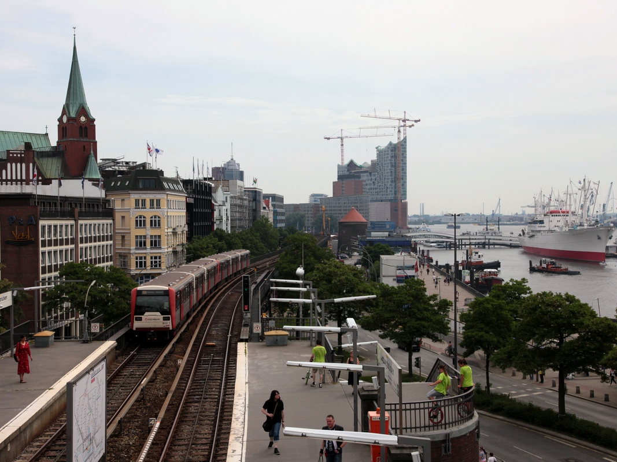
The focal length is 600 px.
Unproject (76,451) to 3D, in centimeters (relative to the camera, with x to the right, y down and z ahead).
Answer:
(-405, 386, 1047)

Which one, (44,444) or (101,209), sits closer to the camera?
(44,444)

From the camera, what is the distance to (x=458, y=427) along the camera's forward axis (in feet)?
43.5

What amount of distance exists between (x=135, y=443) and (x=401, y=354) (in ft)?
115

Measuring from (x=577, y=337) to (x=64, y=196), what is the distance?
5739cm

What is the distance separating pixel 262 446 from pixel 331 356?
6692mm

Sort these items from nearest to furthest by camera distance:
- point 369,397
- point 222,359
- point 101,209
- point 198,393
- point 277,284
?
1. point 369,397
2. point 198,393
3. point 222,359
4. point 277,284
5. point 101,209

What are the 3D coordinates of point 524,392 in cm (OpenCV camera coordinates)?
(1325, 993, 3744)

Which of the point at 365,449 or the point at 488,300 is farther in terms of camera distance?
the point at 488,300

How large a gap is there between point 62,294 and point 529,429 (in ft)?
105

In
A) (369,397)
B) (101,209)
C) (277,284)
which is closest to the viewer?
(369,397)

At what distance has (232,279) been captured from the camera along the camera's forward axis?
6790cm

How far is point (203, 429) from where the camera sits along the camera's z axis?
1783cm

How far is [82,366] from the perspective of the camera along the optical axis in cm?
2216

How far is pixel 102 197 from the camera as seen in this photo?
75.9 metres

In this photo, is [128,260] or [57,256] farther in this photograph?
[128,260]

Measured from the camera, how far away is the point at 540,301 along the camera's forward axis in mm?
27771

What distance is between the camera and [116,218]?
77.1 metres

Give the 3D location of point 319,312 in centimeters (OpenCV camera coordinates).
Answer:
(76, 564, 4196)

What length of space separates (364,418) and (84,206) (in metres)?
60.5

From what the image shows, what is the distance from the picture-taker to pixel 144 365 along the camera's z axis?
26.2 meters

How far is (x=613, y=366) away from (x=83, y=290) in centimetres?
3298

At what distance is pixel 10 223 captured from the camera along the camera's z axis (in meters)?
51.2
